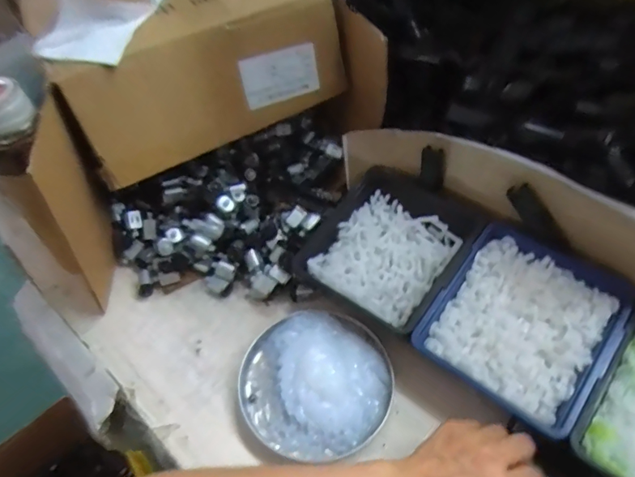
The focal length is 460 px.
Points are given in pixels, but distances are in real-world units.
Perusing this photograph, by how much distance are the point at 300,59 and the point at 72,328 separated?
1.277 feet

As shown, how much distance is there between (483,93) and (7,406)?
4.754ft

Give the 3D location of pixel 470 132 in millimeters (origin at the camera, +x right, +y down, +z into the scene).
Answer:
(161, -111, 478)

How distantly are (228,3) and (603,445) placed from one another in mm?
545

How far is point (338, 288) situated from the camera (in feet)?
1.570

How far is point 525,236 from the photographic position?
0.473 metres

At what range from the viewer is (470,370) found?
0.416 m

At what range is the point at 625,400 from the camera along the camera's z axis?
38.8 centimetres

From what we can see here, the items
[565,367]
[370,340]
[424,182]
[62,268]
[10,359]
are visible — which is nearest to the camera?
[565,367]

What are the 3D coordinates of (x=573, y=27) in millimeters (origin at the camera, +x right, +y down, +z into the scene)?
(271, -224, 484)

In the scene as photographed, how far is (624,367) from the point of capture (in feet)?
1.307

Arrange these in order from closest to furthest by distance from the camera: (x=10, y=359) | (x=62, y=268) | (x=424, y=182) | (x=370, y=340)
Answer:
(x=370, y=340), (x=424, y=182), (x=62, y=268), (x=10, y=359)

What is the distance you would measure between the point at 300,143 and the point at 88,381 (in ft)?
1.235

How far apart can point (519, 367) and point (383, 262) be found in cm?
16.8

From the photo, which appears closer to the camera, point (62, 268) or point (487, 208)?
point (487, 208)

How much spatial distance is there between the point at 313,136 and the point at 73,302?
14.18 inches

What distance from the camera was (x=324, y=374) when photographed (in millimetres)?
430

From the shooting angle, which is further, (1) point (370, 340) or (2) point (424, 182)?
(2) point (424, 182)

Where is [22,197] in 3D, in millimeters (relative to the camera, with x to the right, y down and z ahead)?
(-314, -43, 485)

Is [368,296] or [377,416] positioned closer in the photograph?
[377,416]

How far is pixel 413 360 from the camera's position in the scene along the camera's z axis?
1.542 feet

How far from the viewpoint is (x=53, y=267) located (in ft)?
1.925

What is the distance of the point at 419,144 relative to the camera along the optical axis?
0.502 meters
